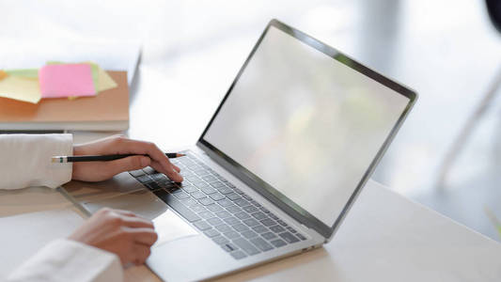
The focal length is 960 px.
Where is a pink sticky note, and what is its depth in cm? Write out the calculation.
Location: (66, 81)
Opposite edges: (39, 81), (92, 80)
Size in the image = sqrt((92 - 39)^2 + (81 - 80)^2) = 53 px
True size: about 7.9 cm
Distance from the camera = focal length * true size / size in the image = 960 * 7.9 / 53 = 143.1 cm
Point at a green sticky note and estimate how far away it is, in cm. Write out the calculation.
Location: (23, 72)
Opposite edges: (5, 70), (38, 73)
Size in the image = sqrt((38 - 5)^2 + (73 - 70)^2) = 33 px
True size: about 5.0 cm
Distance from the camera = focal length * true size / size in the image = 960 * 5.0 / 33 = 145.5 cm
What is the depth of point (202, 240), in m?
1.09
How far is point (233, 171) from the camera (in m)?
1.25
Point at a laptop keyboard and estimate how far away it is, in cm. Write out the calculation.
Location: (219, 210)
Opposite edges: (134, 170), (285, 245)
Size in the image = sqrt((285 - 134)^2 + (245 - 170)^2) = 169 px
True size: about 20.2 cm
Distance from the camera = focal length * true size / size in the image = 960 * 20.2 / 169 = 114.7 cm
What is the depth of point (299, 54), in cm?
124.0
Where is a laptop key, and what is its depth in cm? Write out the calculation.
Location: (177, 206)
Opposite edges: (156, 190), (196, 220)
Size in the image = sqrt((196 - 156)^2 + (220 - 190)^2) = 50 px
True size: about 6.1 cm
Distance from the camera = focal length * true size / size in the image = 960 * 6.1 / 50 = 117.1 cm
